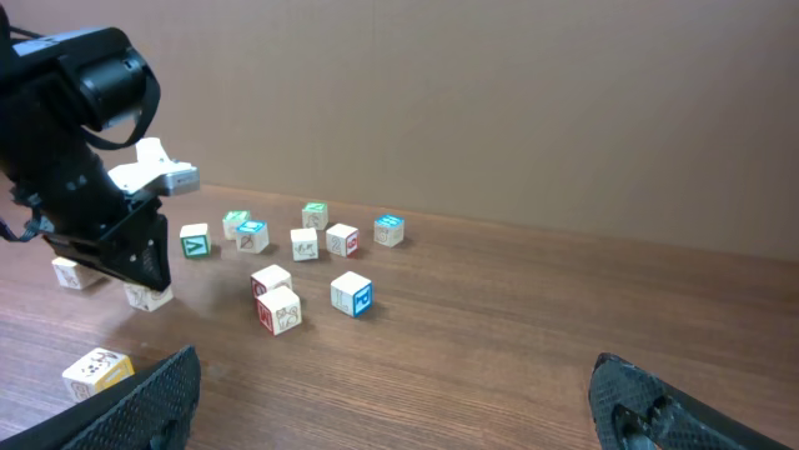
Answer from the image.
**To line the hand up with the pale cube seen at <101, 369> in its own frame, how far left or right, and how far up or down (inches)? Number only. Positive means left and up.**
[8, -6]

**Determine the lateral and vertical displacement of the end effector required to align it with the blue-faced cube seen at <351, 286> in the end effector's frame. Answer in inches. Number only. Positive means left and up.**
[2, -6]

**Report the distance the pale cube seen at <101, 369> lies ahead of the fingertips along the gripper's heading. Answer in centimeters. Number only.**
15

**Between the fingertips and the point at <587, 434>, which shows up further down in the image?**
the point at <587, 434>

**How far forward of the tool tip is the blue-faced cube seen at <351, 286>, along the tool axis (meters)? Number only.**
0.26

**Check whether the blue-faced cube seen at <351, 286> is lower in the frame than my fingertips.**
no

